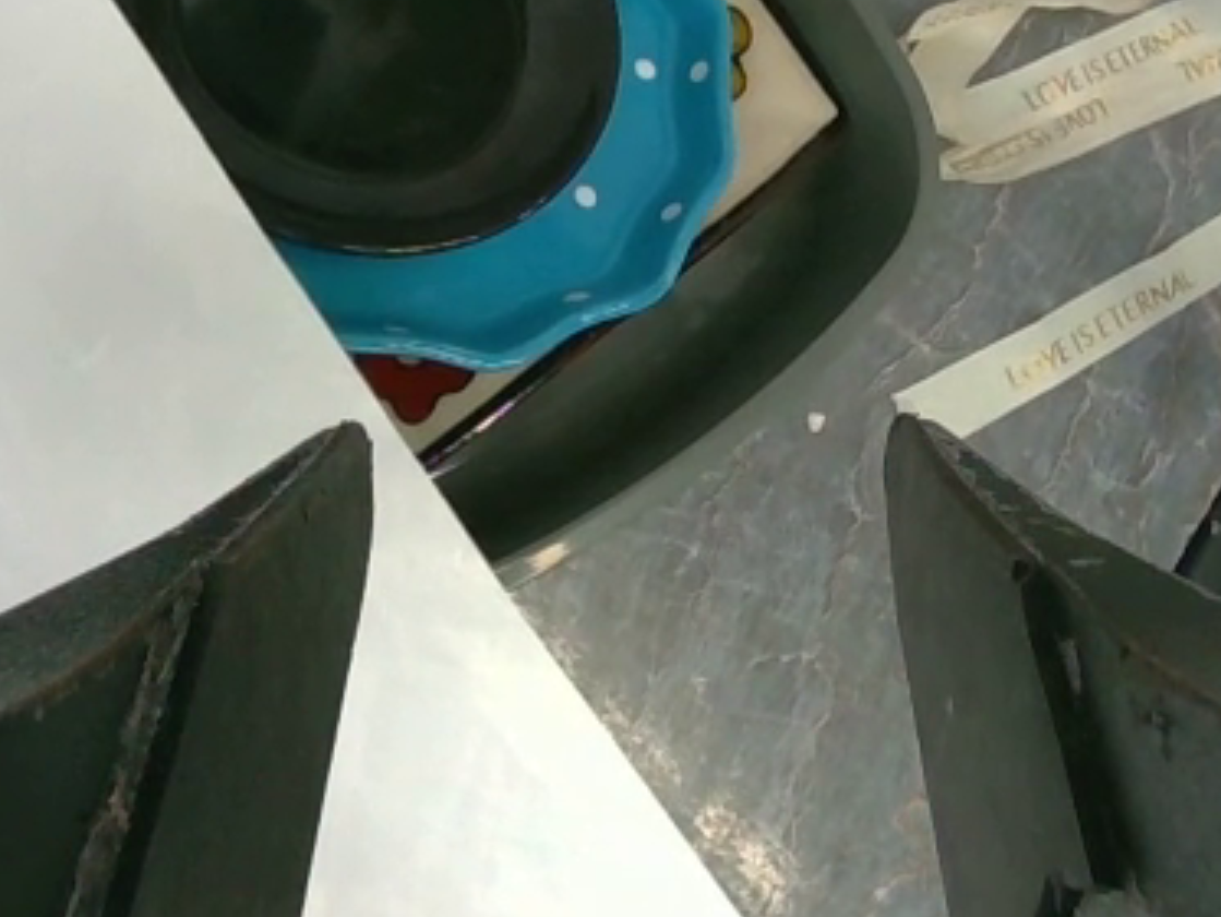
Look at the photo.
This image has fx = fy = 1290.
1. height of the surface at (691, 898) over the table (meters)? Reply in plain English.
It's 0.035 m up.
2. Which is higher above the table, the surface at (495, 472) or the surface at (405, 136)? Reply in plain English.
It's the surface at (405, 136).
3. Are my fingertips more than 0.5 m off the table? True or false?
False.
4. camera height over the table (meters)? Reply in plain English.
It's 0.377 m up.
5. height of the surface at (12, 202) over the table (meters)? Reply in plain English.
Its height is 0.065 m.
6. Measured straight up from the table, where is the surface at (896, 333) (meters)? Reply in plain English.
Its height is 0.000 m.
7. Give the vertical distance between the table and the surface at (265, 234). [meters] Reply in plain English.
Its height is 0.064 m.
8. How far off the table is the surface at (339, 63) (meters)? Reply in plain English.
It's 0.052 m up.
